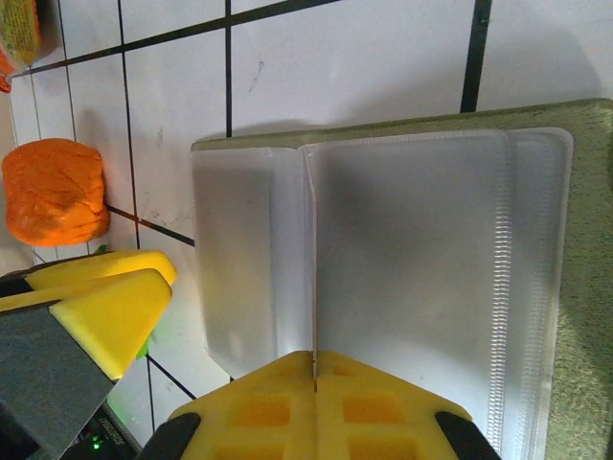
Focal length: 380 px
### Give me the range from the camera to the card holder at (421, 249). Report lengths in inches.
roughly 3.8in

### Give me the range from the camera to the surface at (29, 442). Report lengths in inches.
roughly 5.4in

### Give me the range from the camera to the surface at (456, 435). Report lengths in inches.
roughly 2.2in

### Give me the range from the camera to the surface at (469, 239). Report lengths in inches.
roughly 3.5in

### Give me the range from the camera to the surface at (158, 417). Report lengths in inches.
roughly 10.9in

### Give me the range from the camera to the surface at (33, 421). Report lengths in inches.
roughly 5.0in

